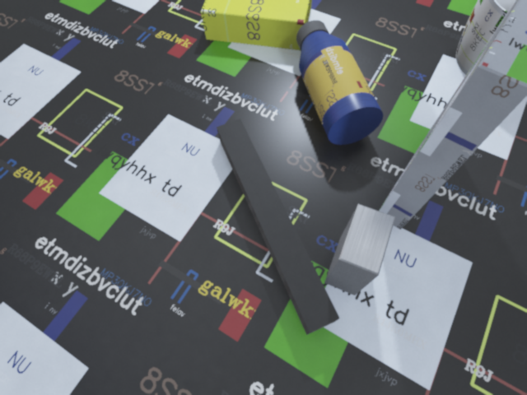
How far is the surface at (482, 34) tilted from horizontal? Roughly 88 degrees
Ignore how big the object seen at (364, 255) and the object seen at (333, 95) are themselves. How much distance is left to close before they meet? Roughly 8.2 centimeters
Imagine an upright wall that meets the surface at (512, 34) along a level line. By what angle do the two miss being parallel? Roughly 90 degrees
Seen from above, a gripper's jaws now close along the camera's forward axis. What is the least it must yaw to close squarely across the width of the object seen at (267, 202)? Roughly 67 degrees
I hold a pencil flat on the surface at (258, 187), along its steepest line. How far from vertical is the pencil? Roughly 90 degrees
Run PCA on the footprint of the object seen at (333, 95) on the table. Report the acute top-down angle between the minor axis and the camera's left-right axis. Roughly 11 degrees
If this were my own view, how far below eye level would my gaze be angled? Roughly 64 degrees
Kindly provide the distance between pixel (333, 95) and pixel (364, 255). Roughly 13.9 centimeters
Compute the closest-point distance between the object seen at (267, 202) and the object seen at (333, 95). Roughly 6.0 centimeters
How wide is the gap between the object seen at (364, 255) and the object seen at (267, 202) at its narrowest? Roughly 0.6 centimeters
